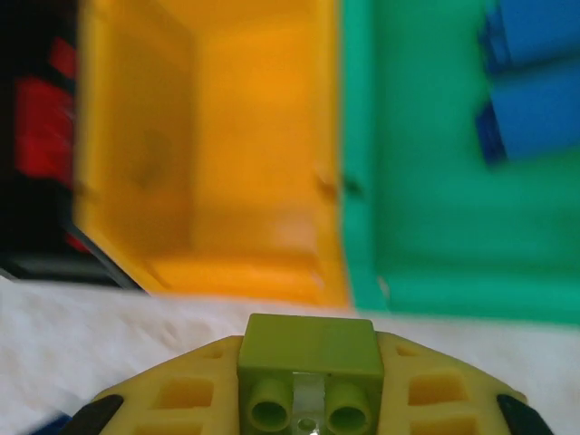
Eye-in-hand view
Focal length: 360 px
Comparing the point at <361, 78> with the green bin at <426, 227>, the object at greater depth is the green bin at <426, 227>.
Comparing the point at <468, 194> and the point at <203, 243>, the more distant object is the point at <203, 243>.
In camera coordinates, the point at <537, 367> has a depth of 177 mm.
